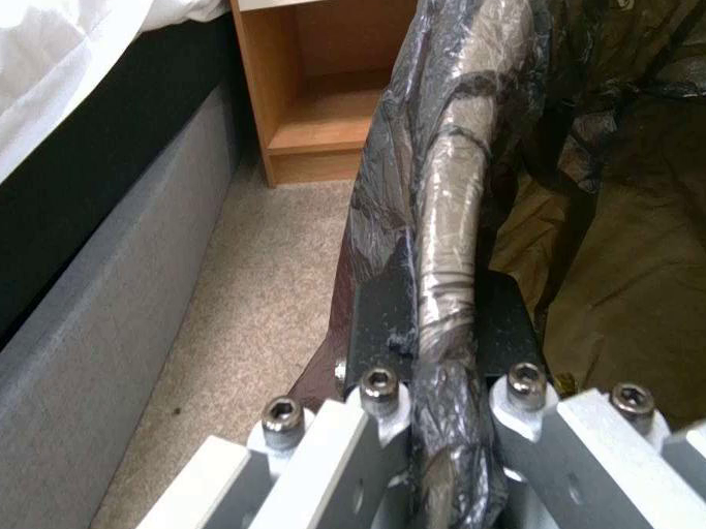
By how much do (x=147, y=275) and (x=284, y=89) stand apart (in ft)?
1.657

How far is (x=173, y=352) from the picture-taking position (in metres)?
0.771

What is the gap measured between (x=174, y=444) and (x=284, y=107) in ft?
1.985

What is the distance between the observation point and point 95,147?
2.023 ft

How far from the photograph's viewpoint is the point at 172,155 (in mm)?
784

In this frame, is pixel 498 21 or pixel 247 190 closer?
pixel 498 21

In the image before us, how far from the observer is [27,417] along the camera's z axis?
510 mm

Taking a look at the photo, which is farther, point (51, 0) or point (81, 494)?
point (81, 494)

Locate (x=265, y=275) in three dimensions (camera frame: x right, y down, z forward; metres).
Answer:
(-0.146, 0.013, 0.862)

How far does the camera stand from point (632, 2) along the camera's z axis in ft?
0.505

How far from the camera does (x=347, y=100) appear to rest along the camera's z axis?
1100mm

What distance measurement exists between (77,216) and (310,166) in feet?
1.611

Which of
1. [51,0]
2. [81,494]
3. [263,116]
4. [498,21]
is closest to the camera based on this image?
[498,21]

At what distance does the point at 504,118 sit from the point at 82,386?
0.580m

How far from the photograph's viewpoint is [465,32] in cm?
12.6

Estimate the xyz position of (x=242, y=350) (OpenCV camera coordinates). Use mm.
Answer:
(-160, 94, 755)

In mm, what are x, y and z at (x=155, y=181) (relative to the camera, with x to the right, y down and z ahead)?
(-281, -90, 733)

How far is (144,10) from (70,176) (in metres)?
0.162

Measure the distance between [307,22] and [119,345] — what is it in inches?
29.46

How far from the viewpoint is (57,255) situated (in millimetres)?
573

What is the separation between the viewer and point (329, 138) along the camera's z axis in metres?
0.998

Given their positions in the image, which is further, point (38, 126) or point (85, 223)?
point (85, 223)

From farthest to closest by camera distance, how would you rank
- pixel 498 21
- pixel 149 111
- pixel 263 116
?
1. pixel 263 116
2. pixel 149 111
3. pixel 498 21
